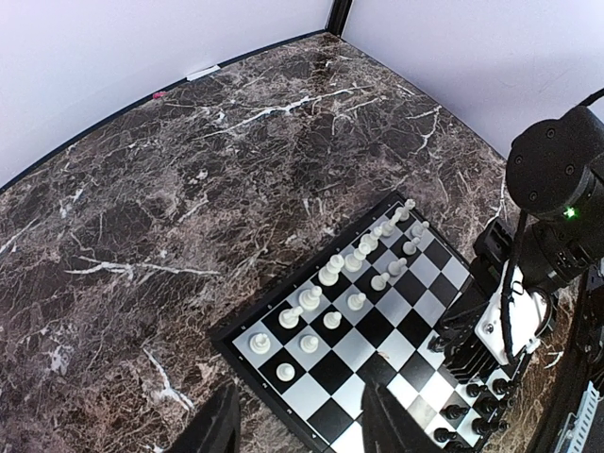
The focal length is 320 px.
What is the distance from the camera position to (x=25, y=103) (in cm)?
29.0

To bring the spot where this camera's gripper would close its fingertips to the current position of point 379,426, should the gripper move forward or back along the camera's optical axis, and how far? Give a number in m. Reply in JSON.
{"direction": "back", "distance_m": 0.018}

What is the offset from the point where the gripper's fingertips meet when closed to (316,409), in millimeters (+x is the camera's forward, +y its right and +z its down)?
(161, 17, 105)

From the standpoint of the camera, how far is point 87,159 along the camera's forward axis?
0.356 meters

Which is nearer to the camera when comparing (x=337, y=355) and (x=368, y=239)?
(x=337, y=355)

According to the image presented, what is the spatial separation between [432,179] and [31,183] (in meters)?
0.557

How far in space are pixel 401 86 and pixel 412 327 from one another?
0.456 metres

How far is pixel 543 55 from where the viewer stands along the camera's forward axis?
0.398 m

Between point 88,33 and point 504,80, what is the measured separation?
68.5 centimetres

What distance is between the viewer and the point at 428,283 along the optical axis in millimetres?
335

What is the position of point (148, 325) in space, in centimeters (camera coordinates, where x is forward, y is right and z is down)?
(27.9, -13.8, 9.3)

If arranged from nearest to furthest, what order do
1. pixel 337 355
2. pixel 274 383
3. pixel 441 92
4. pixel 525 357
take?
1. pixel 274 383
2. pixel 337 355
3. pixel 525 357
4. pixel 441 92

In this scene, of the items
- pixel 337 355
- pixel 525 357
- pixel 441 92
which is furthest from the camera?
pixel 441 92

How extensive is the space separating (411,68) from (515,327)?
0.610m

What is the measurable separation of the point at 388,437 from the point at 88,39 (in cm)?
47.3

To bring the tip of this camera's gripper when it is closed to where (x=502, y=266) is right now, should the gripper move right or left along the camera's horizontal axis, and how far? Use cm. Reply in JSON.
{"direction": "right", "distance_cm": 15.7}

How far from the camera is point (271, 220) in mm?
360

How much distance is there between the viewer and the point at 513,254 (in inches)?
7.60

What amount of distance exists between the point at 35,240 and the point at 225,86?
0.348 metres

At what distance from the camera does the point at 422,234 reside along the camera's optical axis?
0.367 meters

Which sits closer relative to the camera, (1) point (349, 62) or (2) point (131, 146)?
(2) point (131, 146)

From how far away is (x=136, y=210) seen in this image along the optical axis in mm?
335

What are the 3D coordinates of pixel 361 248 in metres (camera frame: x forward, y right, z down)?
(0.306, 0.065, 0.020)

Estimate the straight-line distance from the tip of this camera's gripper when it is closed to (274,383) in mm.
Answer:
187

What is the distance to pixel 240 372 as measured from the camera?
26.3 centimetres

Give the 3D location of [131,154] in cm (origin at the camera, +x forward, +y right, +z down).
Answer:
(37.2, -20.7, -9.4)

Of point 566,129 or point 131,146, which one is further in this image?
point 131,146
